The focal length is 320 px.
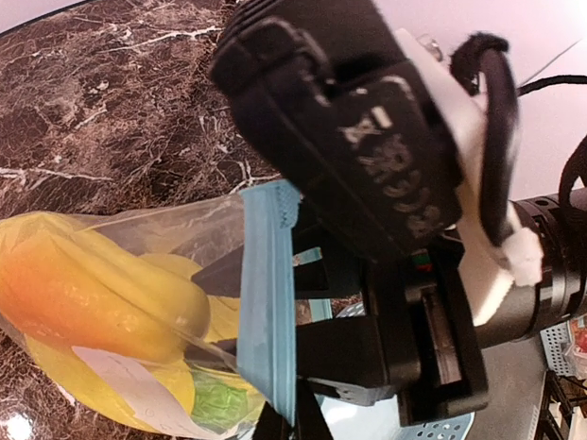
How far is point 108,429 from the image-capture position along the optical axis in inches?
7.69

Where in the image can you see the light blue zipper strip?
[268, 305]

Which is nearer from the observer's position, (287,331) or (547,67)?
(287,331)

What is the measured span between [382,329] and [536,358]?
821 mm

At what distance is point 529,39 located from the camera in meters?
0.43

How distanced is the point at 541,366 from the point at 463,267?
0.84 metres

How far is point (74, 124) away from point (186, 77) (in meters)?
0.16

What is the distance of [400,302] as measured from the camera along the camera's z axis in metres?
0.09

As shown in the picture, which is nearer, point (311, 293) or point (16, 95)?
point (311, 293)

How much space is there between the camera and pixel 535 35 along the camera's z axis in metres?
0.41

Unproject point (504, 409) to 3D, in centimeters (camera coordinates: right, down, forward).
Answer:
(40.6, 36.0, 45.6)

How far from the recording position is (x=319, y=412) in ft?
0.23

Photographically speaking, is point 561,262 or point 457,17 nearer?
point 561,262

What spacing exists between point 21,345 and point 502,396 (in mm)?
717

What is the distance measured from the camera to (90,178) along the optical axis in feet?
0.88

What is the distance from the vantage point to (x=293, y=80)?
0.120ft

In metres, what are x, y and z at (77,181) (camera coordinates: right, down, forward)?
(-0.205, -0.037, 0.259)

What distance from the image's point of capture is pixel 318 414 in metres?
0.07

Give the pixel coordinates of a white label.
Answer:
(131, 390)
